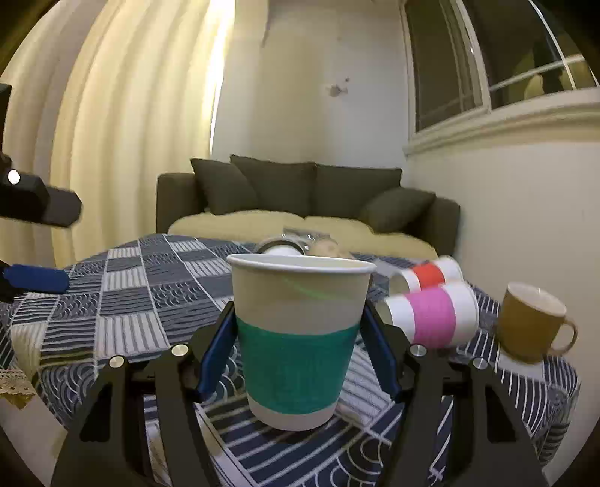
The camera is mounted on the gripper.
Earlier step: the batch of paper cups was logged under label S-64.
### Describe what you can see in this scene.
A black gripper is around a paper cup with a green band, above a table covered in a dark blue and white patterned cloth. Two more paper cups lie on their sides near a brown mug on the right. Behind the table are a dark sofa with cushions, pale curtains and a window.

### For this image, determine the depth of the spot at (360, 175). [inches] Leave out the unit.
50.9

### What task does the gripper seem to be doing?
Handling a paper cup

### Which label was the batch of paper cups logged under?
The batch of paper cups was logged under label S-64.

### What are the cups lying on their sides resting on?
The cloth-covered table

